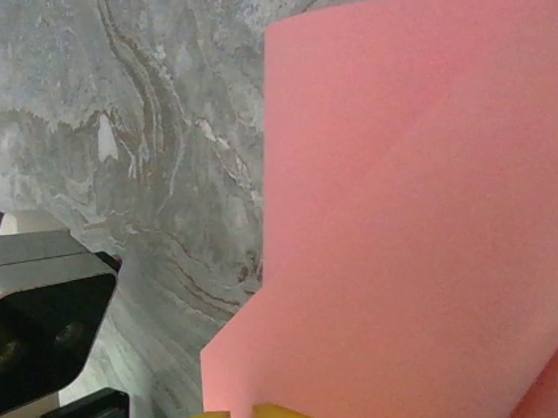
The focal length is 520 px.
Looking at the spot at 316,31 and the spot at 513,20, what sits nearer the lens is the spot at 513,20.
Of the spot at 269,72 and the spot at 152,305, the more distant from the viewpoint is the spot at 152,305.
The spot at 315,283 lies at roughly 3.8 inches from the camera.
In camera coordinates, the spot at 0,386 has a depth of 4.6 inches.
Measured from the camera, the spot at 235,93 is 4.7 inches away.
In the real scene, the spot at 269,72 and the spot at 0,386 are separated by 3.8 inches, point to point.
